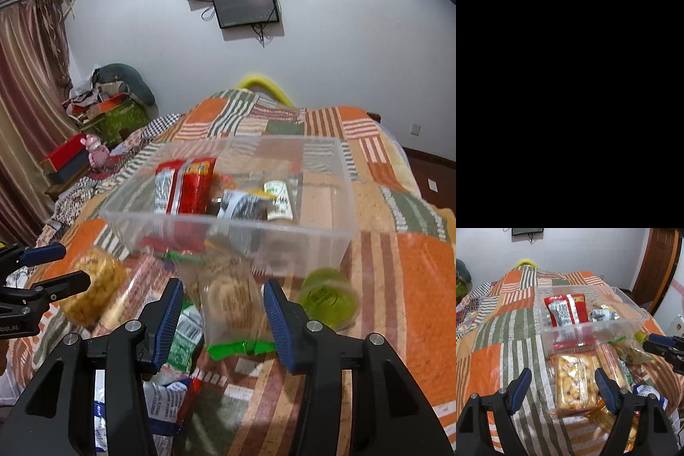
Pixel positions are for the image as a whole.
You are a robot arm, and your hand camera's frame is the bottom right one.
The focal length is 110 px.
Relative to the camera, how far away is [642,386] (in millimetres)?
153

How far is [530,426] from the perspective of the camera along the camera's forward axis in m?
0.13

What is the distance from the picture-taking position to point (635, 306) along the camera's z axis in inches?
9.59

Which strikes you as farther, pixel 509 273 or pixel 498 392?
pixel 509 273

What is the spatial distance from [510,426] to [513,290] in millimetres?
629

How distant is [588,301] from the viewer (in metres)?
0.30

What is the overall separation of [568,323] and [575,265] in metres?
1.60

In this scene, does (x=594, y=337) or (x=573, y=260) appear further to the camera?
(x=573, y=260)

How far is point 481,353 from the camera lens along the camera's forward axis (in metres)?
0.20

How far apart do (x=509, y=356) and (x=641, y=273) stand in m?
2.45

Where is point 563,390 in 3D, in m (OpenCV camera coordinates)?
(-0.008, 0.059, 0.121)

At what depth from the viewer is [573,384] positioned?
0.416 feet

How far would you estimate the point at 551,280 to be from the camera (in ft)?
1.80

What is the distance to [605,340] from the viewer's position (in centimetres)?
23.4

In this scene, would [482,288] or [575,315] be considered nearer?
[575,315]

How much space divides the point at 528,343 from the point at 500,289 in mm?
503

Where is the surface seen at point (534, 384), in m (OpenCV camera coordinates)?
(-0.062, 0.075, 0.173)
